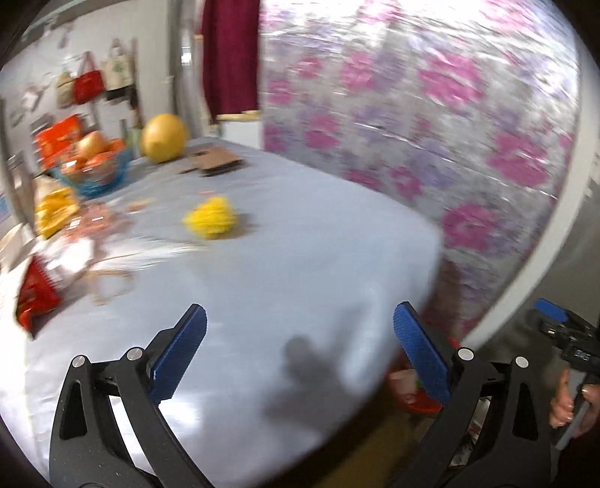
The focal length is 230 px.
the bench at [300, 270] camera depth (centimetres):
21.6
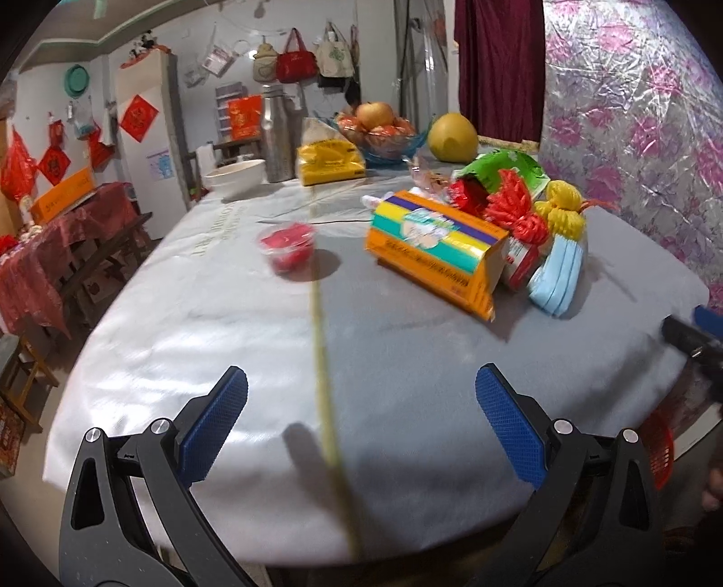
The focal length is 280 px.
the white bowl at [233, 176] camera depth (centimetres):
41.3
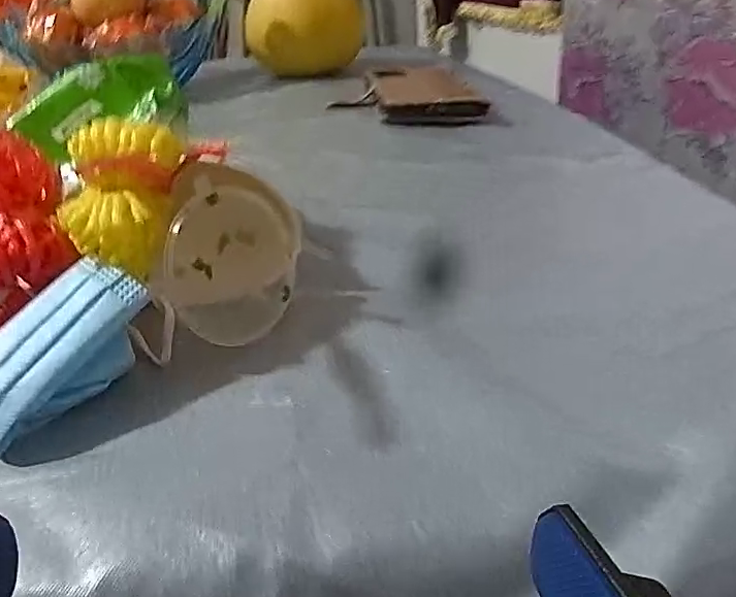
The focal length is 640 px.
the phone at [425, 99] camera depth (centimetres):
47.1
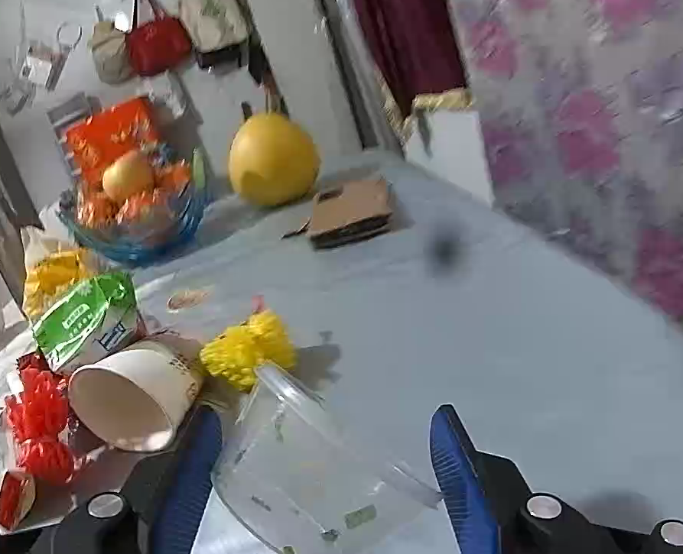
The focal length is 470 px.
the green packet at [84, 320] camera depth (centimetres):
28.2
